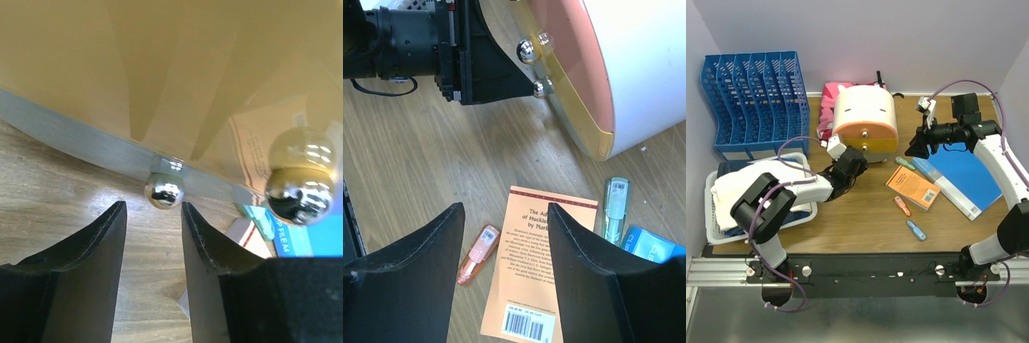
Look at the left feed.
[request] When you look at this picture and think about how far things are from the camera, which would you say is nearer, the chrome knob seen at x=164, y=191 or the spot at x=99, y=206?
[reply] the chrome knob seen at x=164, y=191
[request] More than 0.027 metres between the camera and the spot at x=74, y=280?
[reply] yes
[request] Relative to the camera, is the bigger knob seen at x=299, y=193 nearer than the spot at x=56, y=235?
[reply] yes
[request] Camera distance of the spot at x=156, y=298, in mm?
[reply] 226 millimetres
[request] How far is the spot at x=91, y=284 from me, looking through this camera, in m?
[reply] 0.079 metres
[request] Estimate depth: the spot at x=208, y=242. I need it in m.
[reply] 0.091 metres
